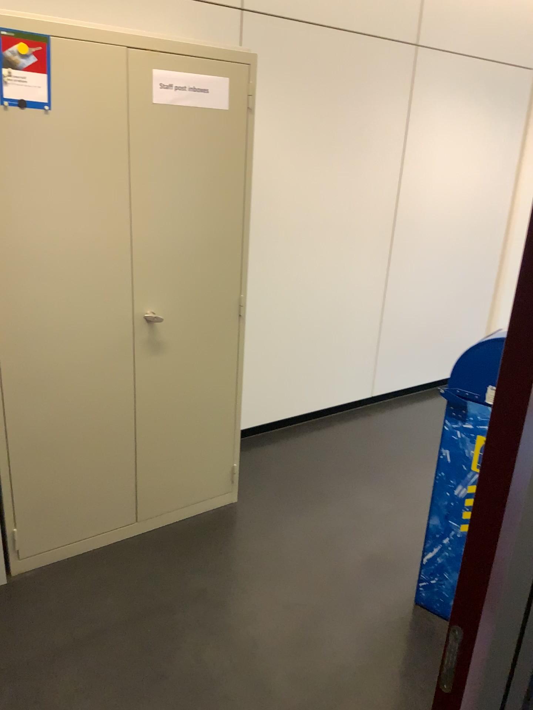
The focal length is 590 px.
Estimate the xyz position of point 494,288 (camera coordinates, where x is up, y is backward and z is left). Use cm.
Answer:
(42, -424, -164)

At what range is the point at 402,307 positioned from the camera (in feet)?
12.4

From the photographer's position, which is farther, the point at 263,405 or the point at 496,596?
the point at 263,405

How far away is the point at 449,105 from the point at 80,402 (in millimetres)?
2705

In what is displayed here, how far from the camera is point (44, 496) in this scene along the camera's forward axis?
2197 mm

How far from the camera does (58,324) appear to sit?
203cm

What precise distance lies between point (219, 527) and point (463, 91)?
9.23ft

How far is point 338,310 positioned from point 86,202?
1839 millimetres

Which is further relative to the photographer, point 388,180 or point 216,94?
point 388,180

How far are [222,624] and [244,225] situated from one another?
1.47m

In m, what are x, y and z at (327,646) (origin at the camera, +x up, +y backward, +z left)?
(-1.00, -1.98, -0.21)

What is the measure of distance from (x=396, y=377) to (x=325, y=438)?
32.4 inches

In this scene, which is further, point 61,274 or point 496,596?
point 61,274

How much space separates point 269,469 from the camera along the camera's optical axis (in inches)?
121

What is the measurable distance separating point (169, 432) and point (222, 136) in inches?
46.4

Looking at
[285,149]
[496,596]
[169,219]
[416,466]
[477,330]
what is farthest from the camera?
[477,330]

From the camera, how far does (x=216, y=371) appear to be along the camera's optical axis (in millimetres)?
2473

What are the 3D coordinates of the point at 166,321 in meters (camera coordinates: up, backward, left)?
(0.10, -2.26, 0.38)

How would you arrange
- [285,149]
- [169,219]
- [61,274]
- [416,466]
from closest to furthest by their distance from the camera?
[61,274]
[169,219]
[285,149]
[416,466]

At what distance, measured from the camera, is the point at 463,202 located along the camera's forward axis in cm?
380

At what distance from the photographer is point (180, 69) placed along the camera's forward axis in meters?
2.00

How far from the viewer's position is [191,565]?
91.4 inches

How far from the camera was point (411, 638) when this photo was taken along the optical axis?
6.68ft
